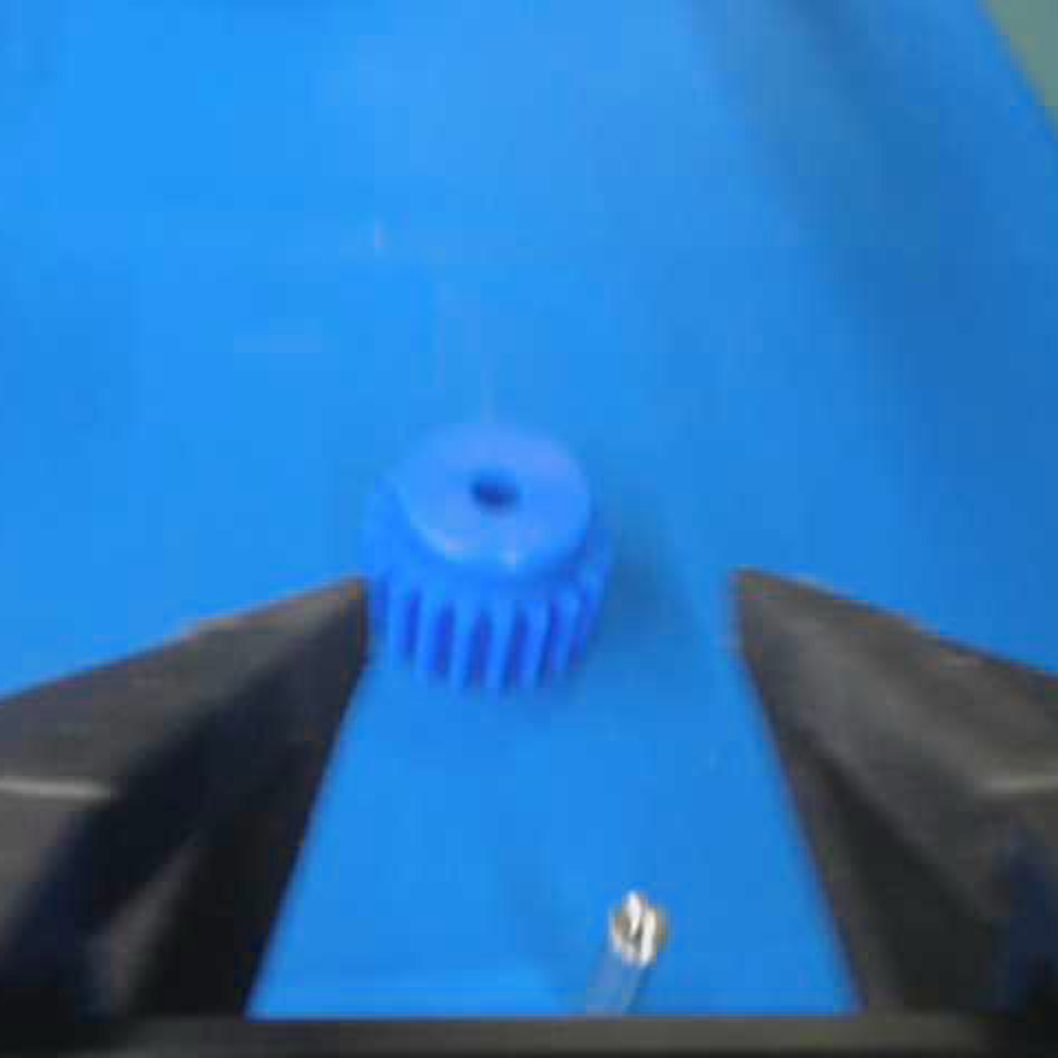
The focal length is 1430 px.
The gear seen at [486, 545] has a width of 6.2 cm.
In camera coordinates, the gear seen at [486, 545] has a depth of 34.4 cm.
